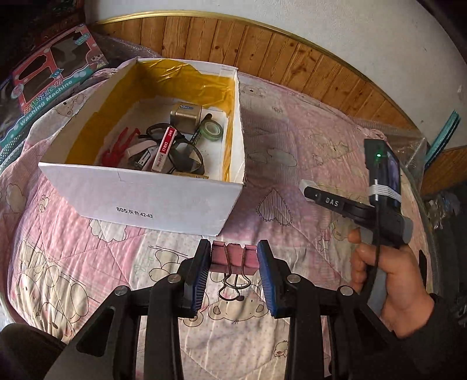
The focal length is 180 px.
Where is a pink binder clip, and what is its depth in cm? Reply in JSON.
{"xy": [235, 257], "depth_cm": 11.7}
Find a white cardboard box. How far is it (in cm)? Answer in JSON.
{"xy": [151, 195], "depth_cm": 15.3}
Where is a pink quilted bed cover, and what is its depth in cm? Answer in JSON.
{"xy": [292, 146], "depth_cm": 39.0}
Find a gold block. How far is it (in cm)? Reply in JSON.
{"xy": [185, 117], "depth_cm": 29.5}
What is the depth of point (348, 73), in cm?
44.9
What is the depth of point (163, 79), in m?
0.307
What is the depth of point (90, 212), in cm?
18.7
